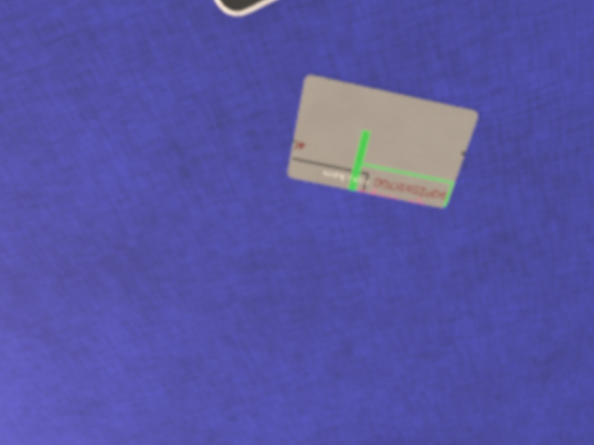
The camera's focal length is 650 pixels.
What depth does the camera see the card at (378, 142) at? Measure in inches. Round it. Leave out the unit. 13
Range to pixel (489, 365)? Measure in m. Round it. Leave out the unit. 0.40
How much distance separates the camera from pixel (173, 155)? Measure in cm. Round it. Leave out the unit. 34
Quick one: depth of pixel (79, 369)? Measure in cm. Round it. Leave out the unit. 42
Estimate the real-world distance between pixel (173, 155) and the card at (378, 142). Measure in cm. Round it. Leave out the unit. 10
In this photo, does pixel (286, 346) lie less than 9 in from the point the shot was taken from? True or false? false
